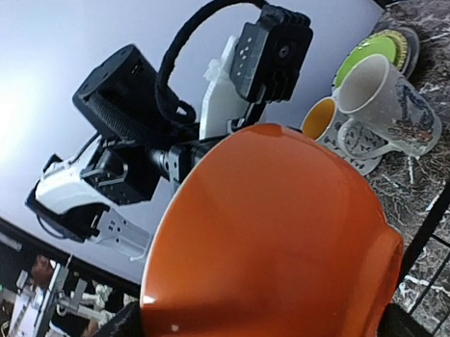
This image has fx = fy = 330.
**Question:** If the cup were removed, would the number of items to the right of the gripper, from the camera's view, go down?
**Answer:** yes

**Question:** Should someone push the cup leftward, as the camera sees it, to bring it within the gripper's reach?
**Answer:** yes

